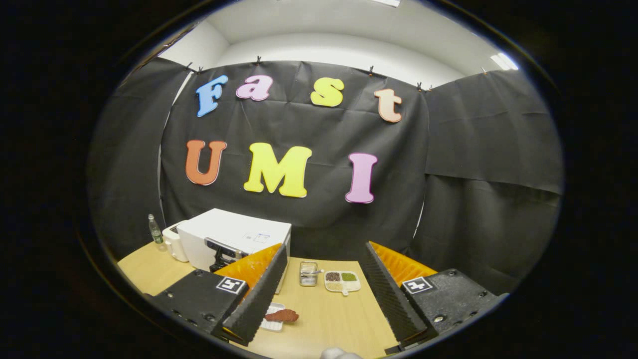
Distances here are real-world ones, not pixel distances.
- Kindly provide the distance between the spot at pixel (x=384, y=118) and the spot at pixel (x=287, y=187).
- 74.2 centimetres
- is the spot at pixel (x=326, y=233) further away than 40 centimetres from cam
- yes
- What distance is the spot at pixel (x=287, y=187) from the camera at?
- 85.9 centimetres
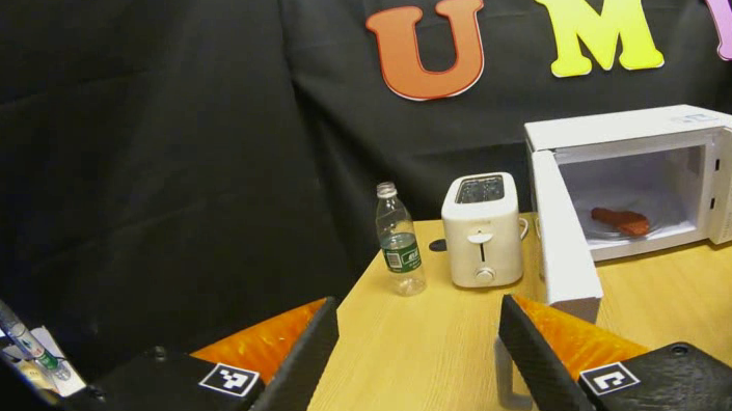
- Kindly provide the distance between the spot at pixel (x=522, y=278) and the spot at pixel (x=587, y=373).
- 46.1 centimetres
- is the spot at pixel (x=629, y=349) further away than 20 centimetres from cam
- no
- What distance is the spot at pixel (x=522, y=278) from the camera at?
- 48.3 centimetres
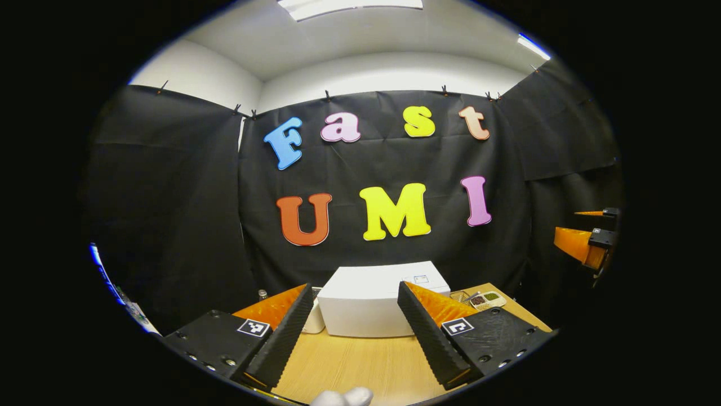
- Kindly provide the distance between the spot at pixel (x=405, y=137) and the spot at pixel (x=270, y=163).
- 74.7 centimetres
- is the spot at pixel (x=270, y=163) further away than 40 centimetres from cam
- yes
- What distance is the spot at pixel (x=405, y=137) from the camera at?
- 85.3 centimetres
